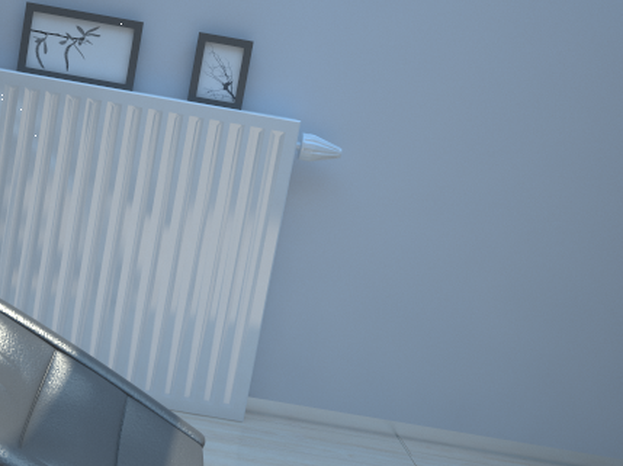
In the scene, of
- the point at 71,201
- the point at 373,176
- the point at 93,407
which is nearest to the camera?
the point at 93,407

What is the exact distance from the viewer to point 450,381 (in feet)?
11.7

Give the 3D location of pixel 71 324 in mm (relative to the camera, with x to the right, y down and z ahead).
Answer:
(-620, 235, 3295)

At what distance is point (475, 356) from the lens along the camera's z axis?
11.7ft

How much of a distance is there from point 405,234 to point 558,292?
44 cm

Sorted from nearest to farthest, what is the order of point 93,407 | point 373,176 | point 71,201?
point 93,407 → point 71,201 → point 373,176

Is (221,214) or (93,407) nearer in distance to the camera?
(93,407)

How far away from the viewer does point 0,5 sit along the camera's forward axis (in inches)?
130

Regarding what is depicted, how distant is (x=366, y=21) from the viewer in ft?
11.2

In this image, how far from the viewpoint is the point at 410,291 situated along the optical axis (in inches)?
138

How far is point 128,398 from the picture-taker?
1.86 m

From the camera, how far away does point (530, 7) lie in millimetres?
3457

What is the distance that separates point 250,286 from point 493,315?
0.68 m

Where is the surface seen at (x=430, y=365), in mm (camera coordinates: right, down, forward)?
(321, 361, 3551)

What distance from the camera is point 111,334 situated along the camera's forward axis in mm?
3310

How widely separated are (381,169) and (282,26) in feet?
1.48

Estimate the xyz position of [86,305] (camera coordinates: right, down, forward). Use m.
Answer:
(-0.58, 0.19, 3.30)

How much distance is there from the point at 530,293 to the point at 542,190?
0.28m

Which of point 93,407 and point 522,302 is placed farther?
point 522,302

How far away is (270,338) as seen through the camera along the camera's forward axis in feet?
11.5

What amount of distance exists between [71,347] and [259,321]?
1489mm

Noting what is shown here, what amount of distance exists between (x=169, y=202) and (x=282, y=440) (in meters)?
0.67

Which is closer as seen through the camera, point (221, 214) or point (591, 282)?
point (221, 214)
